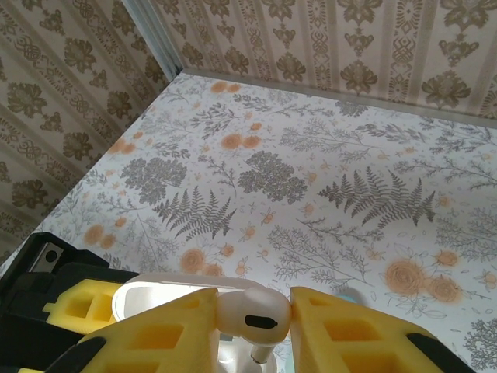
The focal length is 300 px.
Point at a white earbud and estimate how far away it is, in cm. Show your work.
Pixel: (254, 314)
Edges: (227, 292), (283, 340)
Size in pixels = √((283 - 227)² + (340 - 292)²) = 74 px
Physical size ≈ 2.0 cm
Depth = focal length × physical size / size in pixels = 300 × 2.0 / 74 = 8.1 cm
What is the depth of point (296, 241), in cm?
43.3
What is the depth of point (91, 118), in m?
0.70
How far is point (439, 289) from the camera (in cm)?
34.9
